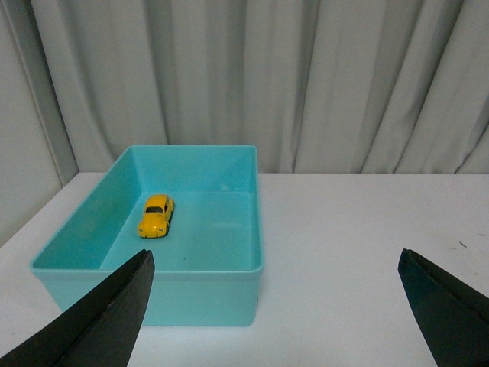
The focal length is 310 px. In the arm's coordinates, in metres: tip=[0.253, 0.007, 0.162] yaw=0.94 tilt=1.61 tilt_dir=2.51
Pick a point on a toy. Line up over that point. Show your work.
Toy: pixel (157, 215)
Where the gripper would land: below the picture
Error right in the picture ≈ -0.143 m
Error up in the picture ≈ 0.330 m
Picture right, in the arm's axes = (cos(yaw), sin(yaw)) = (cos(0.94), sin(0.94)) = (0.590, 0.808)
Picture up, in the arm's axes = (-sin(yaw), cos(yaw)) = (-0.808, 0.590)
Move = error right × picture right + error up × picture up = -0.143 × (0.590, 0.808) + 0.330 × (-0.808, 0.590) = (-0.351, 0.079) m
Goal = tip + move = (0.253, 0.007) + (-0.351, 0.079) = (-0.098, 0.086) m
Length of the move = √((-0.351)² + 0.079²) = 0.360 m
Lined up already (within 0.02 m)? 0.360 ≥ 0.02, so no
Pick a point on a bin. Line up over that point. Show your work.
Bin: pixel (230, 299)
Where the gripper would land: below the picture
Error right in the picture ≈ -0.019 m
Error up in the picture ≈ 0.155 m
Picture right, in the arm's axes = (cos(yaw), sin(yaw)) = (cos(0.94), sin(0.94)) = (0.590, 0.808)
Picture up, in the arm's axes = (-sin(yaw), cos(yaw)) = (-0.808, 0.590)
Move = error right × picture right + error up × picture up = -0.019 × (0.590, 0.808) + 0.155 × (-0.808, 0.590) = (-0.136, 0.076) m
Goal = tip + move = (0.253, 0.007) + (-0.136, 0.076) = (0.117, 0.083) m
Length of the move = √((-0.136)² + 0.076²) = 0.156 m
Lined up already (within 0.02 m)? 0.156 ≥ 0.02, so no
